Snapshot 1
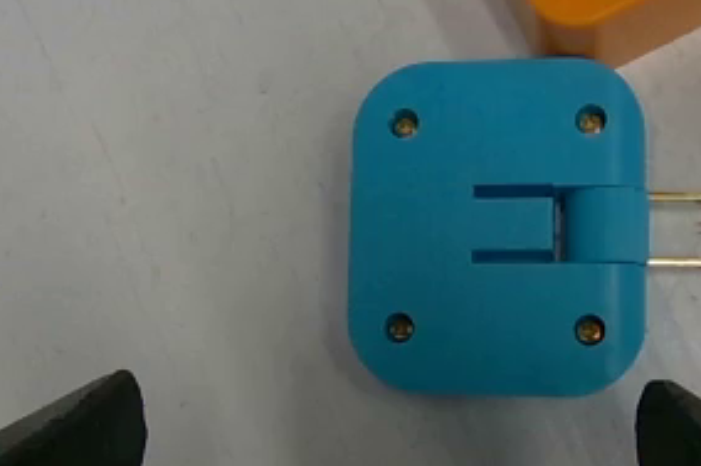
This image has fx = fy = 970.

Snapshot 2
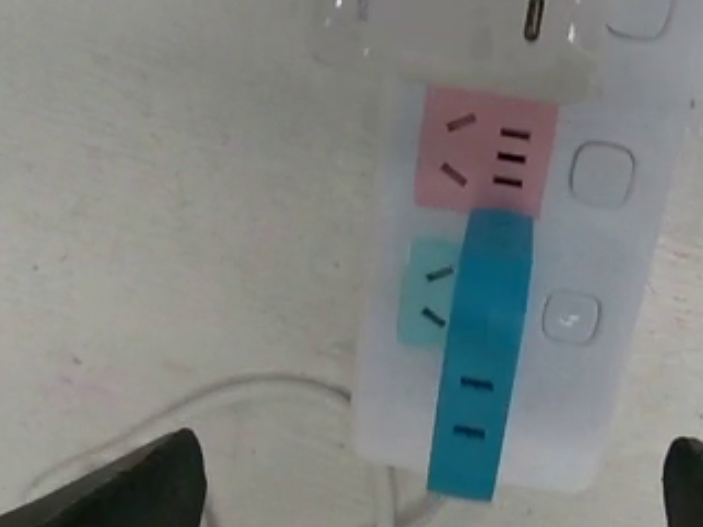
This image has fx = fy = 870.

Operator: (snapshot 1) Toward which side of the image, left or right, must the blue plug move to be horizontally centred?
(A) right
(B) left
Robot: B
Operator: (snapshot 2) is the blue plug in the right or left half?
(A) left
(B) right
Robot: B
